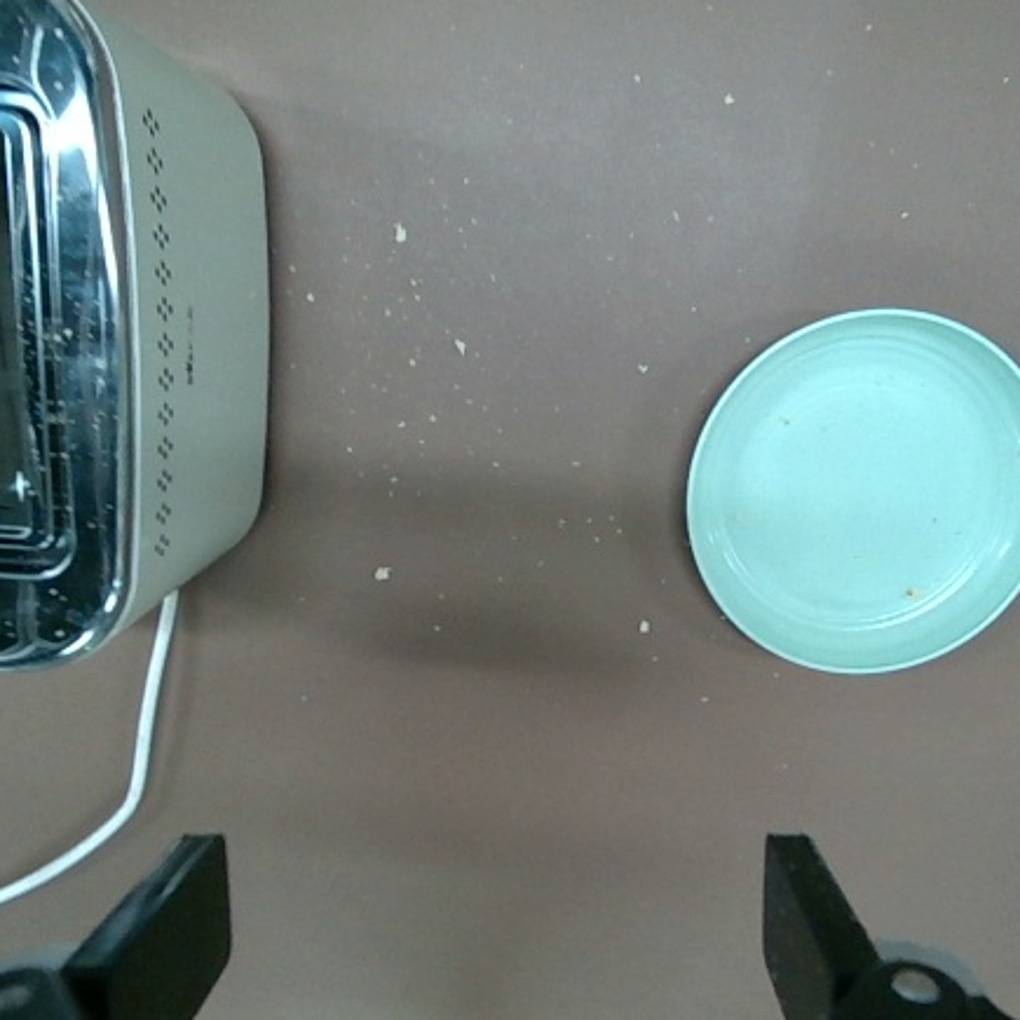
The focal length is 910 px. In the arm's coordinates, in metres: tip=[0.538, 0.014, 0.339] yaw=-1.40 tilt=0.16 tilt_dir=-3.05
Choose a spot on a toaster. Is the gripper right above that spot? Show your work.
Toaster: at (36, 212)
Spot straight below the gripper: (544, 466)
Offset right in the image: about -0.159 m
Offset up in the image: about 0.125 m
Image right, in the arm's axes = (cos(yaw), sin(yaw)) = (cos(-1.40), sin(-1.40)) = (0.170, -0.985)
Image up, in the arm's axes = (-sin(yaw), cos(yaw)) = (0.985, 0.170)
Move = offset right * image right + offset up * image up = -0.159 * (0.170, -0.985) + 0.125 * (0.985, 0.170) = (0.096, 0.178) m
Goal = tip + move = (0.538, 0.014) + (0.096, 0.178) = (0.634, 0.192) m
Length of the move = sqrt(0.096^2 + 0.178^2) = 0.202 m
Lined up (within 0.02 m)? 0.202 >= 0.02, so no
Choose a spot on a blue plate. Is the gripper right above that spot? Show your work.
Blue plate: at (873, 474)
Spot straight below the gripper: (544, 466)
Offset right in the image: about 0.180 m
Offset up in the image: about -0.008 m
Image right, in the arm's axes = (cos(yaw), sin(yaw)) = (cos(-1.40), sin(-1.40)) = (0.170, -0.985)
Image up, in the arm's axes = (-sin(yaw), cos(yaw)) = (0.985, 0.170)
Move = offset right * image right + offset up * image up = 0.180 * (0.170, -0.985) + (-0.008) * (0.985, 0.170) = (0.023, -0.179) m
Goal = tip + move = (0.538, 0.014) + (0.023, -0.179) = (0.561, -0.165) m
Length of the move = sqrt(0.023^2 + (-0.179)^2) = 0.180 m
Lined up (within 0.02 m)? 0.180 >= 0.02, so no
